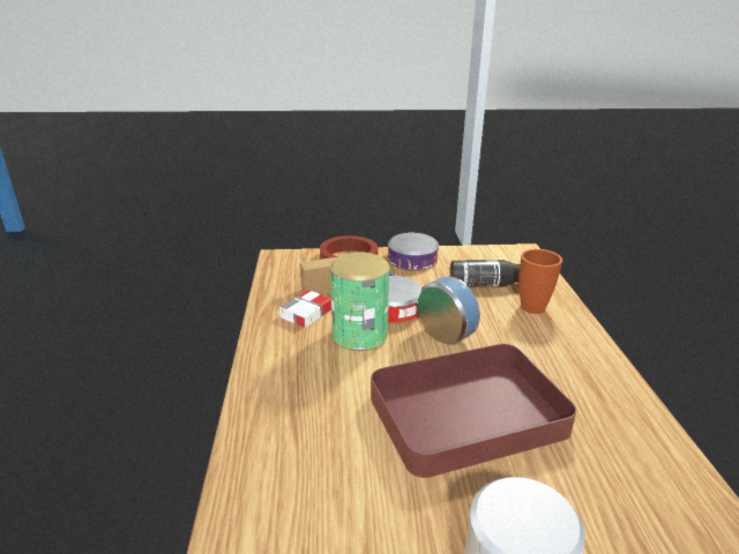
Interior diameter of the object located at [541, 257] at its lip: 0.05m
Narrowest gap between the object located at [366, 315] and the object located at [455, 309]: 0.04m
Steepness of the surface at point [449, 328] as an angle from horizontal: 90°
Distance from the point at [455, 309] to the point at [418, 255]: 0.23m
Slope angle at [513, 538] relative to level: 0°
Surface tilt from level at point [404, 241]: 0°
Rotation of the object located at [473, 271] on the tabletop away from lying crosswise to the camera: 2°
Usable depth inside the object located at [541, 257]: 0.08m
